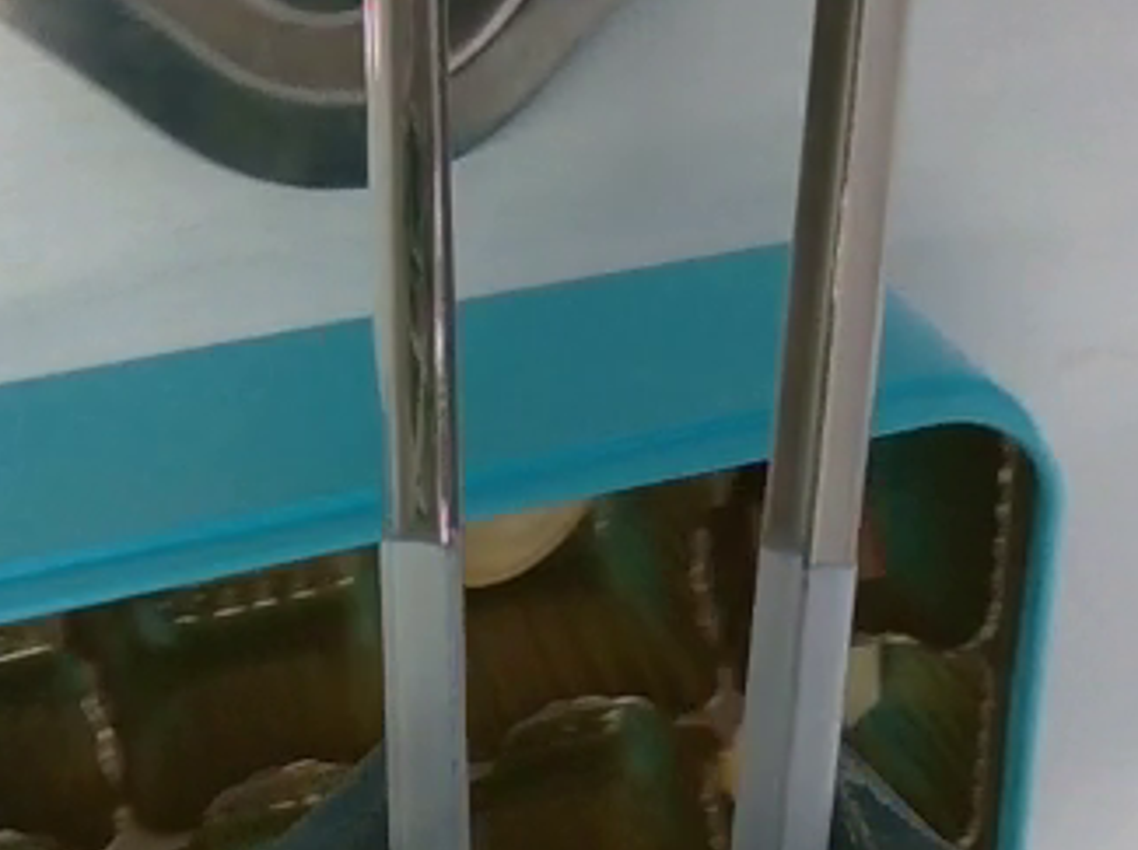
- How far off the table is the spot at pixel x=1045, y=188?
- Roughly 0 centimeters
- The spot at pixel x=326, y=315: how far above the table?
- Roughly 0 centimeters
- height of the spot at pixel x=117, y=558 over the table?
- Roughly 5 centimeters
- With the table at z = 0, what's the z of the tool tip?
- Roughly 10 centimeters
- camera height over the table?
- Roughly 22 centimeters
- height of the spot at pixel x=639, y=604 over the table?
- Roughly 3 centimeters
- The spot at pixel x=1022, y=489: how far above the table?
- Roughly 5 centimeters
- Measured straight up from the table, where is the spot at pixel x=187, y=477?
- Roughly 4 centimeters
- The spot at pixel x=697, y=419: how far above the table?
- Roughly 5 centimeters
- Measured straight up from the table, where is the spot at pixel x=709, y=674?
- Roughly 5 centimeters
